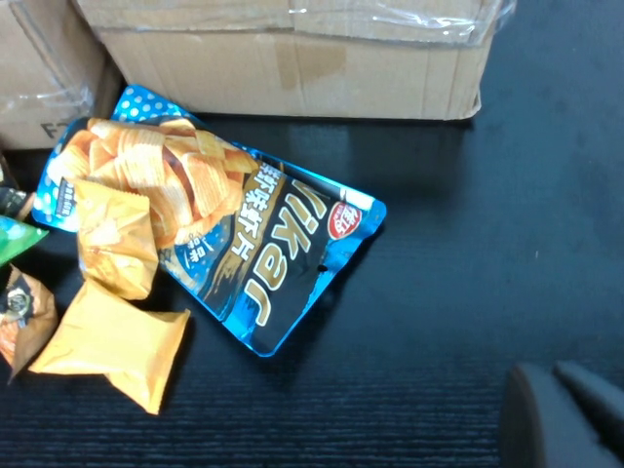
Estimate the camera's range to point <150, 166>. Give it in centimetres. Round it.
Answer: 42
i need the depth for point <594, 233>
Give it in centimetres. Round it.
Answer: 43
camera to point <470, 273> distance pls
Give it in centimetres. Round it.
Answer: 42
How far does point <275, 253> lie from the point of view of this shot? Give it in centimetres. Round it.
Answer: 40
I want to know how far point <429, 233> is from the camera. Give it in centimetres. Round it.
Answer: 44
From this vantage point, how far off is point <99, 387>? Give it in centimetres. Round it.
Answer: 41
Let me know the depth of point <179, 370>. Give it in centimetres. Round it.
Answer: 41
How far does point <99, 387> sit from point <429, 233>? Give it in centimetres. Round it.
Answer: 26
